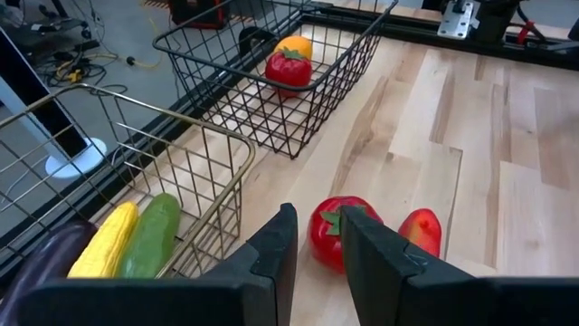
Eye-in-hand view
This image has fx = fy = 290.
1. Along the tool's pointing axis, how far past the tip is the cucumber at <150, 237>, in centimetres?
12.6 centimetres
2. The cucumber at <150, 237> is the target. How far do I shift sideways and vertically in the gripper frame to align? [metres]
0.137 metres left, 0.094 metres down
